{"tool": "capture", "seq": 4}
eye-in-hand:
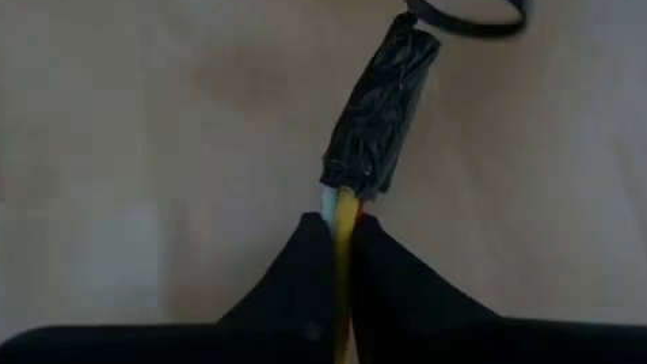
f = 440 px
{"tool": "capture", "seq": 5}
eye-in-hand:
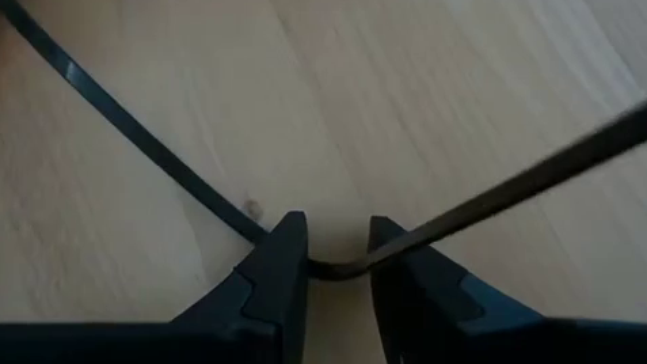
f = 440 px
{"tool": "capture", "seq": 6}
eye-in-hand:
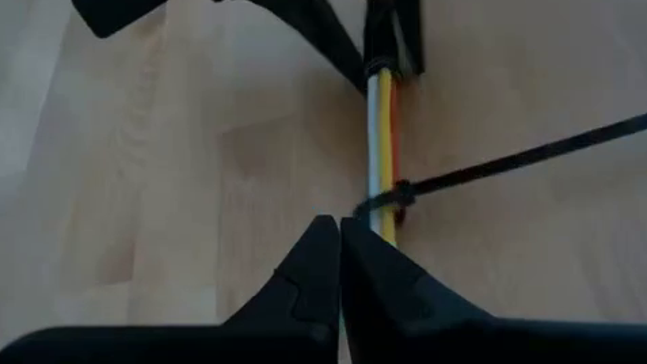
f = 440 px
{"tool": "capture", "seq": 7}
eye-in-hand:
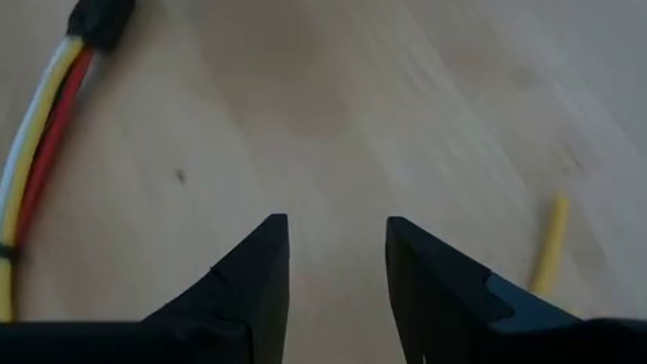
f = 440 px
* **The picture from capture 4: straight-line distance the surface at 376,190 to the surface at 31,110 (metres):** 0.102
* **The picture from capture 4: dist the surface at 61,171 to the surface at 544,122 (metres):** 0.142
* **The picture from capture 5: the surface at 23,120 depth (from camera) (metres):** 0.113
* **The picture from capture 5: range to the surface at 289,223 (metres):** 0.099
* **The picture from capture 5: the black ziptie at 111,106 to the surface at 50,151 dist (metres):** 0.020
